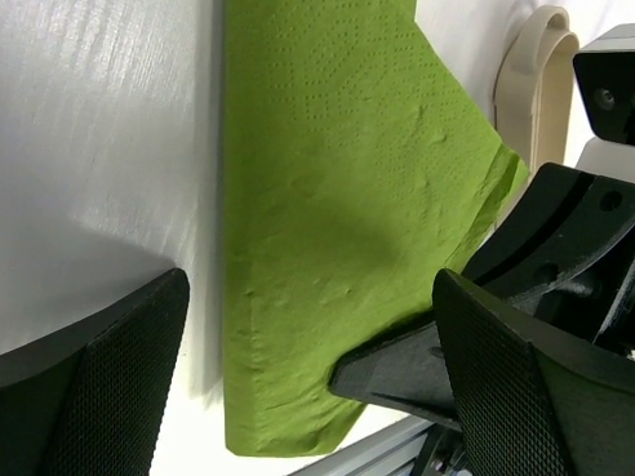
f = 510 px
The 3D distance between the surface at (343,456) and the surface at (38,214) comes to 25.5 centimetres.
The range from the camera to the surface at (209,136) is 13.7 centimetres.
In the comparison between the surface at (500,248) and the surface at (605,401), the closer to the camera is the surface at (605,401).
